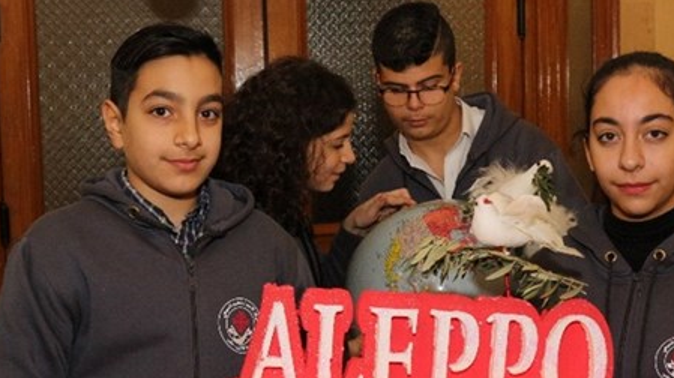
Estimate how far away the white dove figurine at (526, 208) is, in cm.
210.0
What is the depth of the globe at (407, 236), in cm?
248.0
